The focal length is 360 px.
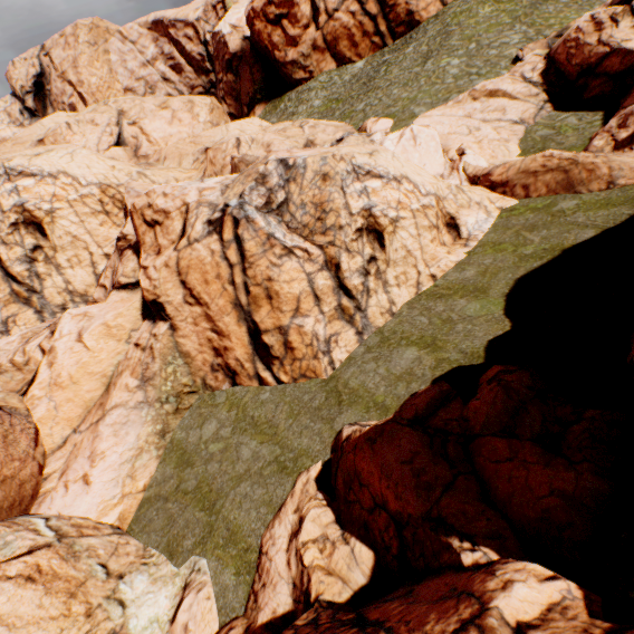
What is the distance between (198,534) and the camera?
11.6 metres

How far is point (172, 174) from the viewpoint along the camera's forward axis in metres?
31.8

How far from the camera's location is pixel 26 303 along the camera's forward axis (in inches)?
1046

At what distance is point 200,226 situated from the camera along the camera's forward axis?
1606 cm

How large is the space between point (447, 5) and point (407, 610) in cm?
5637

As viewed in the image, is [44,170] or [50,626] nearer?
[50,626]

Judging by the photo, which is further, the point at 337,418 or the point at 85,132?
the point at 85,132

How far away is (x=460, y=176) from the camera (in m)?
20.5

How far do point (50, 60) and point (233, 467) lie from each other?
314 ft

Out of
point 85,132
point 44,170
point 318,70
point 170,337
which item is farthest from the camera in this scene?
point 318,70

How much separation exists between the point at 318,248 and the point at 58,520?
13.6m

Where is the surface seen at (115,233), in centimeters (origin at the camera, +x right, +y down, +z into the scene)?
(-1594, -654, 2837)

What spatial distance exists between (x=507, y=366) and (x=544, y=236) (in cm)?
763

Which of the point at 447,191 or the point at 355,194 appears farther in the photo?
the point at 447,191

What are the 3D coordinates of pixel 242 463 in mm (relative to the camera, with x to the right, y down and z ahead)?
(-2738, 5433, 13008)

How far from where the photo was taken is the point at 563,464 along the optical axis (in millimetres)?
7063

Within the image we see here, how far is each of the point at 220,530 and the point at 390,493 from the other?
20.4 ft

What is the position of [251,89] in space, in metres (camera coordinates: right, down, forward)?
(-9.59, -33.28, 53.42)

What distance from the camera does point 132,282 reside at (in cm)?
2027

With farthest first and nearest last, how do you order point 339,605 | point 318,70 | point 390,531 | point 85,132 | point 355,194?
point 318,70 → point 85,132 → point 355,194 → point 390,531 → point 339,605

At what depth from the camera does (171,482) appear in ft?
46.2

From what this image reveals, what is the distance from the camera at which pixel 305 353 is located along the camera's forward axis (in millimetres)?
14833

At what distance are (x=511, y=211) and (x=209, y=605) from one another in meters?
19.6
